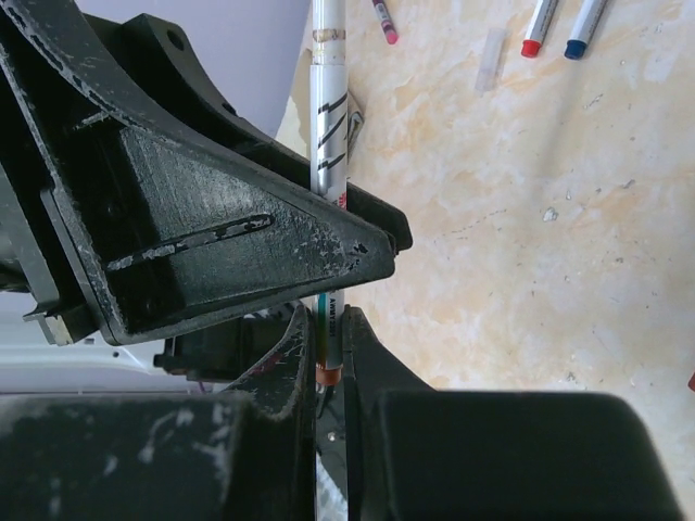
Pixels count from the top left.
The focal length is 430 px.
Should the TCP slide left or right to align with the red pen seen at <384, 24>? Confirmed: right.
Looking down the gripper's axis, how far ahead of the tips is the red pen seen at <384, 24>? That'd be 371mm.
